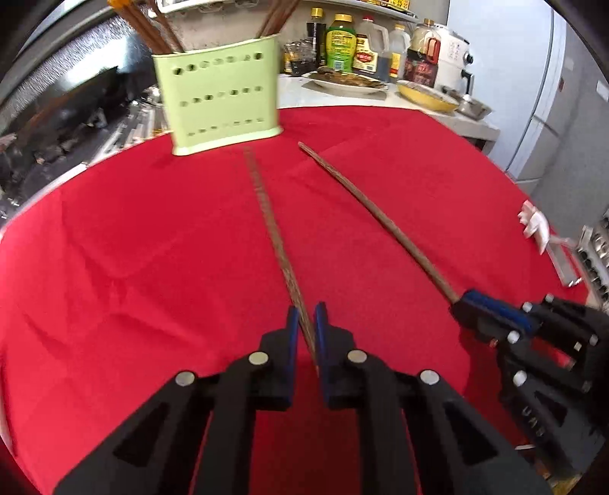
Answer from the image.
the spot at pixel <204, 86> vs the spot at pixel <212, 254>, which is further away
the spot at pixel <204, 86>

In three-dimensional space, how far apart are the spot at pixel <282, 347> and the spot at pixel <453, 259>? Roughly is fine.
16cm

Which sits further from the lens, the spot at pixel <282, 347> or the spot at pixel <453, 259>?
the spot at pixel <453, 259>

